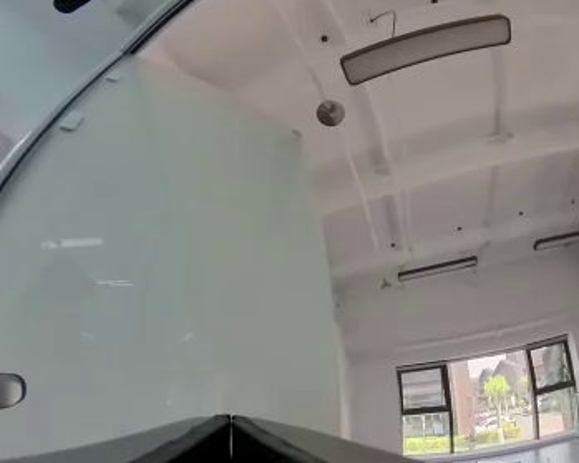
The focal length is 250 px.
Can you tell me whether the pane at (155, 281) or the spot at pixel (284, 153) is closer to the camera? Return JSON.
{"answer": "pane at (155, 281)"}
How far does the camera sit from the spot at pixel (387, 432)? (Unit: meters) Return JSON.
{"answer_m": 3.394}
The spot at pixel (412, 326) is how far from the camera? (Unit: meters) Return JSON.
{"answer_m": 4.023}
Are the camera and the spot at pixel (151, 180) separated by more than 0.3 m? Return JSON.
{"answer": true}
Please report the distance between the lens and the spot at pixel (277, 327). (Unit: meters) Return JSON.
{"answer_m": 0.600}
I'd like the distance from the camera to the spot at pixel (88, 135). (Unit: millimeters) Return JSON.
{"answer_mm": 537}
